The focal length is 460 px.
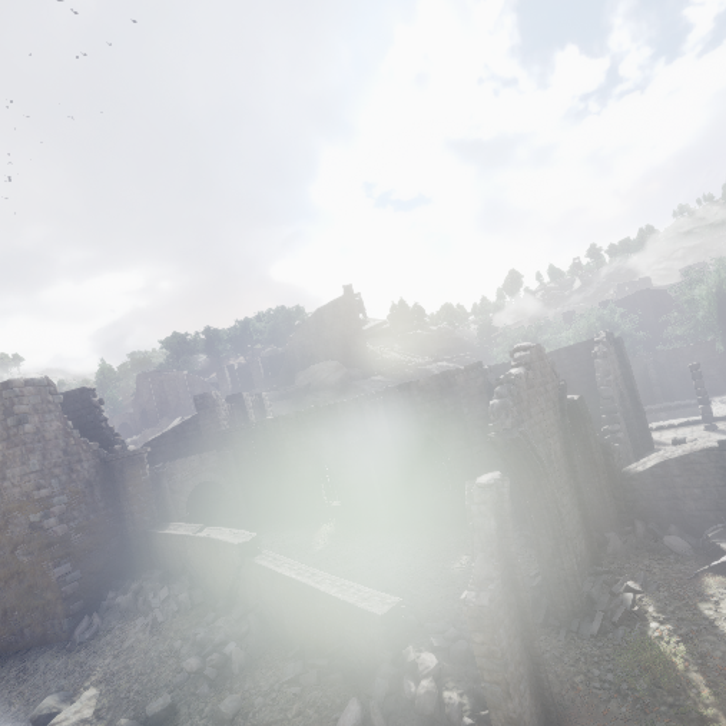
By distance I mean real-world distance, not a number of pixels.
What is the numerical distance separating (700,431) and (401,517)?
60.3 ft

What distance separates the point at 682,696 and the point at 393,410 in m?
15.7

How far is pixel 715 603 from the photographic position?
11.4 metres

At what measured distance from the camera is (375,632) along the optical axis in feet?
38.9

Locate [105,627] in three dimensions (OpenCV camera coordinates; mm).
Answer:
(-10555, 10990, 18875)

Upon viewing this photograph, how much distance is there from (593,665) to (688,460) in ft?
28.9

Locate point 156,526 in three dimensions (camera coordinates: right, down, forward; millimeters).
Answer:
(-10439, 8432, 23494)

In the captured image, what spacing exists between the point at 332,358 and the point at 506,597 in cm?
5457

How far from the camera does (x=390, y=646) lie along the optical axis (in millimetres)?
11798

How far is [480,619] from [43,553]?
64.0 ft

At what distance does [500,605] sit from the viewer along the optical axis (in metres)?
8.80

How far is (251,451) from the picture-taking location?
29312 millimetres

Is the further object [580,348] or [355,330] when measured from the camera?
[355,330]

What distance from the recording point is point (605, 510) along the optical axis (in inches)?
649

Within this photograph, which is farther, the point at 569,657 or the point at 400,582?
the point at 400,582

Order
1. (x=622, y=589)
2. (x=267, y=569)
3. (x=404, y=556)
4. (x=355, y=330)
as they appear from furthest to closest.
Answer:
(x=355, y=330), (x=404, y=556), (x=267, y=569), (x=622, y=589)

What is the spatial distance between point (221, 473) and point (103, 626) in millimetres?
10070

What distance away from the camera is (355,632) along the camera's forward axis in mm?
12396

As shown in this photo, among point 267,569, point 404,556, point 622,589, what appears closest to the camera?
point 622,589

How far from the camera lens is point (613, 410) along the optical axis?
816 inches

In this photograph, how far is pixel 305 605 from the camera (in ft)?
45.3

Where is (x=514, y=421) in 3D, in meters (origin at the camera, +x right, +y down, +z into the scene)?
(3.93, 1.57, 11.56)

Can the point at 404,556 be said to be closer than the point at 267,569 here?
No
